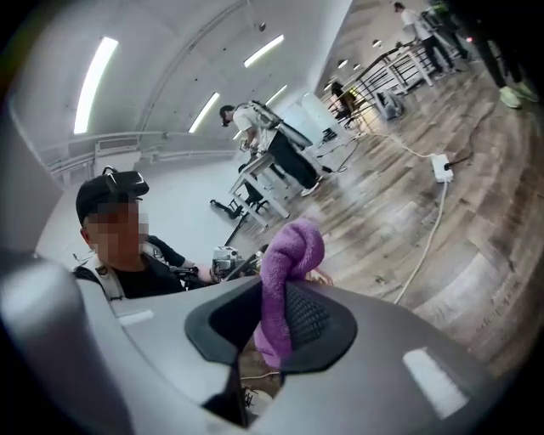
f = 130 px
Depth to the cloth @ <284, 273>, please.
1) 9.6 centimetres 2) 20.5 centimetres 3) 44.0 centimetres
1)
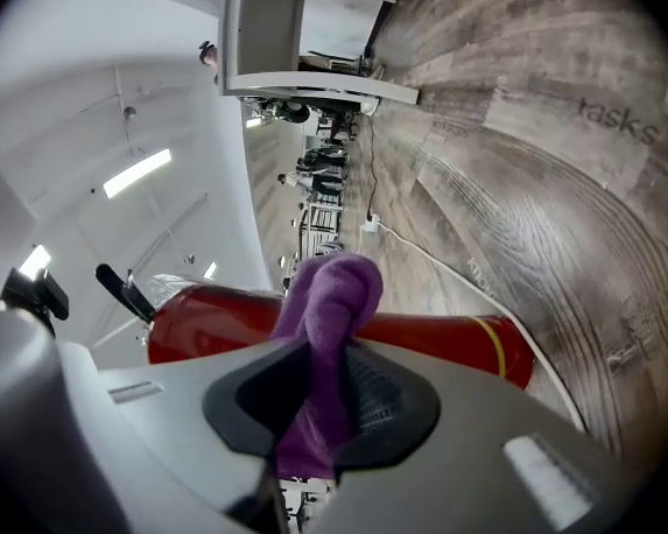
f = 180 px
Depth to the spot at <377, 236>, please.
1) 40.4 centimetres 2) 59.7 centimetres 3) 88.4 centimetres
3)
